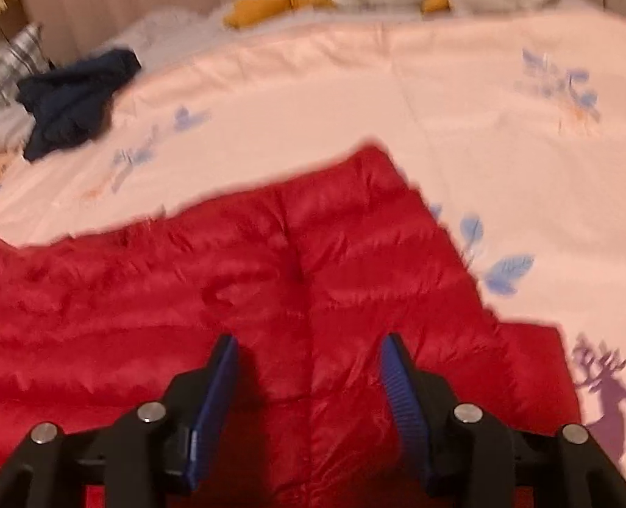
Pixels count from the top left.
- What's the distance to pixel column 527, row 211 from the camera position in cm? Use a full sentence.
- The distance between the lens and pixel column 527, row 211 is 24.9 centimetres.
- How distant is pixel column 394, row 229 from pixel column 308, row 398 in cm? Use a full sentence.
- The direct distance between pixel column 308, row 398 and pixel column 394, row 229 works out to 9.0 centimetres.
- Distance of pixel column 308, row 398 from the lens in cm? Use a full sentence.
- From the lens, pixel column 308, row 398 is about 12.0 centimetres away.
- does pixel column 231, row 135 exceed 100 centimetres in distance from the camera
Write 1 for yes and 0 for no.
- 0
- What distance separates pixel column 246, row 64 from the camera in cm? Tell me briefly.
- Pixel column 246, row 64 sits 56.3 centimetres from the camera.
